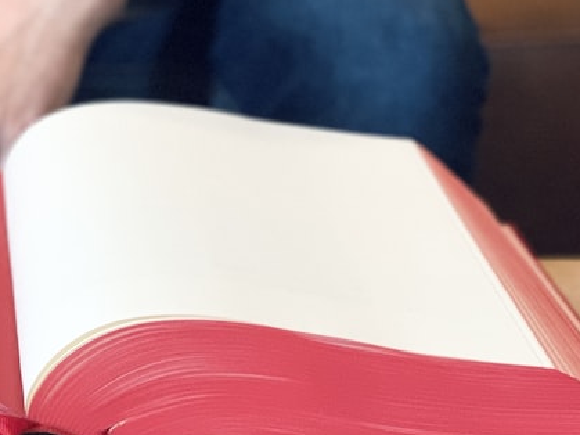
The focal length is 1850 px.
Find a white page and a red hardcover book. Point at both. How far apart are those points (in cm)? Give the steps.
White page: pixel (241, 236), depth ≈ 68.8 cm
Red hardcover book: pixel (33, 320), depth ≈ 65.1 cm
Offset in the image plane ≈ 8.3 cm
Depth offset = 68.8 - 65.1 = 3.7 cm
Total distance = √(offset in the image plane² + depth offset²) = √(8.3² + 3.7²) = 9.1 cm
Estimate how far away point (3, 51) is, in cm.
85.6
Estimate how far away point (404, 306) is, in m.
0.664
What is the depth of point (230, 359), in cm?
61.7
